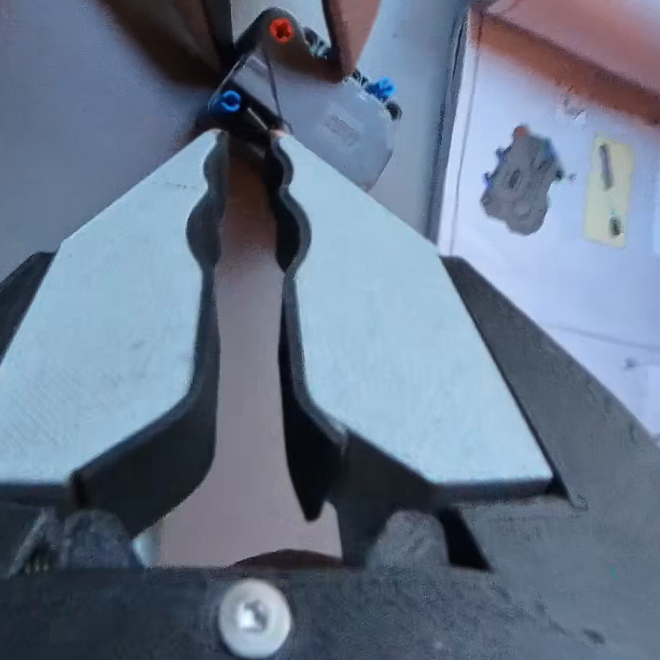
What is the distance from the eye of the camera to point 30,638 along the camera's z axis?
0.172ft

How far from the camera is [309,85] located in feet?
0.487

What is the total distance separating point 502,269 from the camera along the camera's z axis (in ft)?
0.708

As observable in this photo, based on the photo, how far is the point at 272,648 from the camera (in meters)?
0.058

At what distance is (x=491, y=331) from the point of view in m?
0.088

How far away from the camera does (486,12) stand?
19.9 centimetres

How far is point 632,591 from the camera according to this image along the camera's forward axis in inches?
2.59

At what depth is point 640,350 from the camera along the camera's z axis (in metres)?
0.255

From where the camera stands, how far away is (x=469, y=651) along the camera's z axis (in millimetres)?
57
